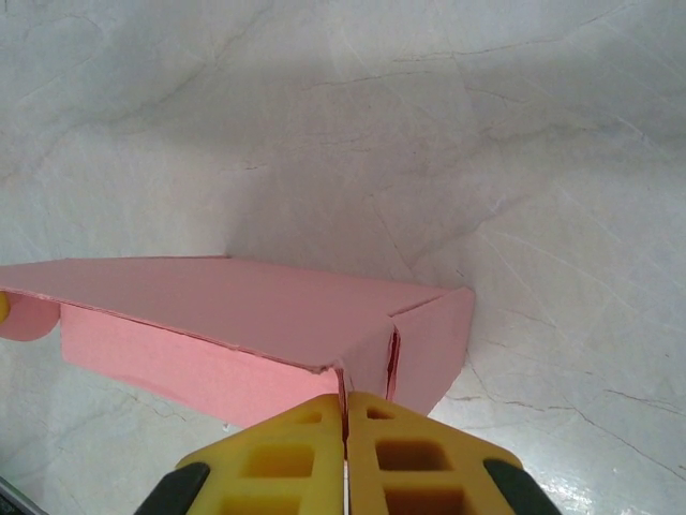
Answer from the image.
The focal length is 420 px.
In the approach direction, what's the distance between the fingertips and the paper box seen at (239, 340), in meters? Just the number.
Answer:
0.008
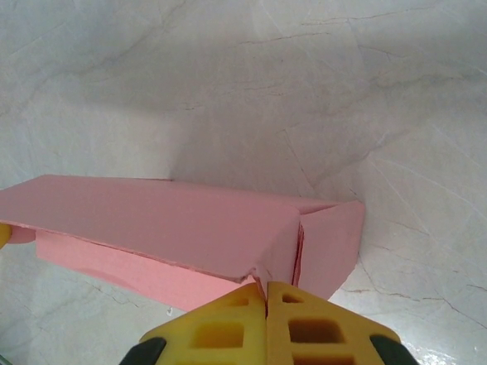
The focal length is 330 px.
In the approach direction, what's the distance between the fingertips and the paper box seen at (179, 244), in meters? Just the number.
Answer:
0.015
